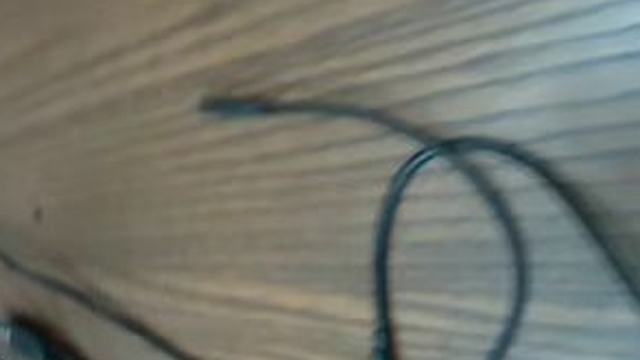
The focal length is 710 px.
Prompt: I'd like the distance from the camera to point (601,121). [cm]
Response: About 22.0 centimeters.

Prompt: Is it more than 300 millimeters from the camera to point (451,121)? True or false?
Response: False.

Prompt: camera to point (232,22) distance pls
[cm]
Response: About 29.4 centimeters.

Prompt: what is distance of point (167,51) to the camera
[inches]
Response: About 12.4 inches.

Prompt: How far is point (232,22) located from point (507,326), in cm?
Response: About 16.2 centimeters.

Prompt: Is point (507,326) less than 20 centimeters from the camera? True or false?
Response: False.

